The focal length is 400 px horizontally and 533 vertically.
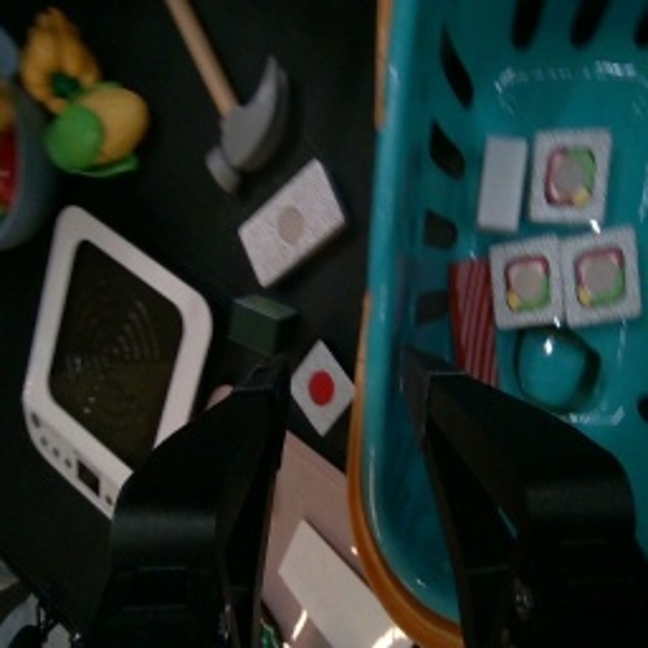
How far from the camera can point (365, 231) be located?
27.6 centimetres

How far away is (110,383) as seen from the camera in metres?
0.327

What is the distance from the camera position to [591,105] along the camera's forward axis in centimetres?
22.6
